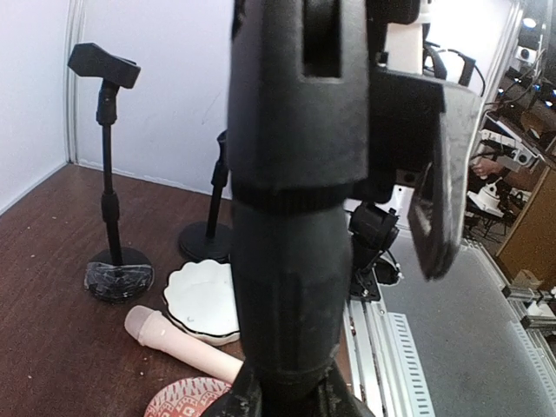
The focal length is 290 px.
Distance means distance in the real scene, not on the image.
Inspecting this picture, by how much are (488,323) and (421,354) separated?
9.38 inches

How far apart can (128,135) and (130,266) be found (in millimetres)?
424

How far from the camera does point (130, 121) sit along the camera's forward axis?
2.112 feet

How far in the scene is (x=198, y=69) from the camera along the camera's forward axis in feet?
1.909

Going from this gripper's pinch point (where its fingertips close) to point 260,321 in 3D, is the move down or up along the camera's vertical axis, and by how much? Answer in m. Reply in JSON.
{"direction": "up", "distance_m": 0.034}

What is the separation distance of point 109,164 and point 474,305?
2.437ft

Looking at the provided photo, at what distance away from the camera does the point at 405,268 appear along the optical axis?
2.019 ft

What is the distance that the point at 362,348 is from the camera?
1.346ft

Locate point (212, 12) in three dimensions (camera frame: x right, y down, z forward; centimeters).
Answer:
(-15.8, -44.1, 51.4)

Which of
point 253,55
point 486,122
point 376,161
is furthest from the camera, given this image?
point 486,122

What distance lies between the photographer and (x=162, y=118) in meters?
0.643

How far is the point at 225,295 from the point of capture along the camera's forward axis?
0.424 metres

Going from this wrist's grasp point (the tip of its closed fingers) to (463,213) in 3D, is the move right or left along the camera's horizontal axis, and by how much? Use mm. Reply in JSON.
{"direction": "right", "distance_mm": 50}

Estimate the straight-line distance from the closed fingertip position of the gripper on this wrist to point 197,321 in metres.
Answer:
0.320

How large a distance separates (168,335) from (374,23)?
0.355 meters

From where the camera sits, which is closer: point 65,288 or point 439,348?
point 65,288

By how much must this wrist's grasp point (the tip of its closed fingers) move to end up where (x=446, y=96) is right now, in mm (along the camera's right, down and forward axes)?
(62, -100, 4)

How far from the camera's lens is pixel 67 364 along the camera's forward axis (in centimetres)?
26.0

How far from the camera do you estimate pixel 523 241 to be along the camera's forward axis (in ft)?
7.180

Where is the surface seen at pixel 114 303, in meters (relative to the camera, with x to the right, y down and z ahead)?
(-0.247, 0.125, 0.361)

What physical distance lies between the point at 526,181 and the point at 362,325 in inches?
132.41

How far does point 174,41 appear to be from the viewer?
545 millimetres

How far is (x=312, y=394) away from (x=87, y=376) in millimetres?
341

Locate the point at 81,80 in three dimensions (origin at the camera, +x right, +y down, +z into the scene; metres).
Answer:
(-0.533, -0.356, 0.579)

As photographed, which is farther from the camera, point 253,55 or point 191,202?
point 191,202

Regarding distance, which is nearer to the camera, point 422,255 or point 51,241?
point 422,255

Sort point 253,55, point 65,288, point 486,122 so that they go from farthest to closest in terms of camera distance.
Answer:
point 486,122 > point 65,288 > point 253,55
